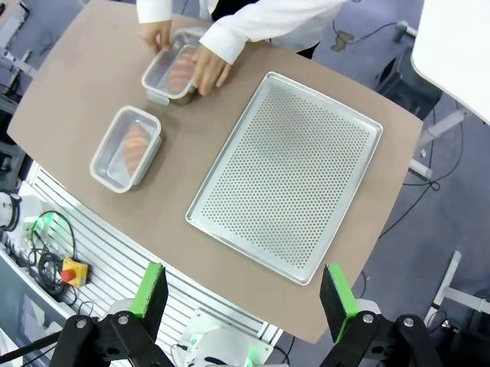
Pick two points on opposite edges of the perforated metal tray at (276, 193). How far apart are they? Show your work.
Actual span ~ 30.8 cm
Opposite edges: (226, 142), (347, 208)
Span in pixels = sqrt((347 - 226)**2 + (208 - 142)**2) = 138 px
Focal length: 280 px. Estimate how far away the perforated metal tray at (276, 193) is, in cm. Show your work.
Depth = focal length * actual span / span in pixels = 280 * 30.8 / 138 = 62.5 cm
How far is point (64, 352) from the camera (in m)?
0.066
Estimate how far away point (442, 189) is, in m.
1.395
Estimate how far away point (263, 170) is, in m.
0.614
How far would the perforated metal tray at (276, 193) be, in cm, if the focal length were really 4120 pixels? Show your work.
Depth = focal length * actual span / span in pixels = 4120 * 30.8 / 138 = 919.5 cm
